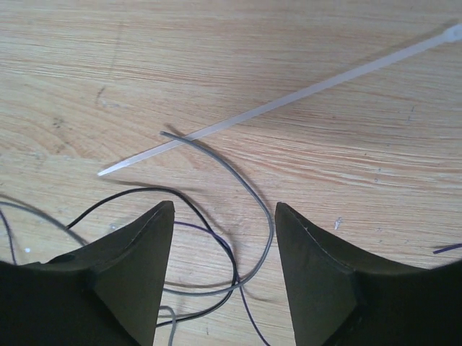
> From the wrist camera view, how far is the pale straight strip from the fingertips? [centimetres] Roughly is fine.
15 centimeters.
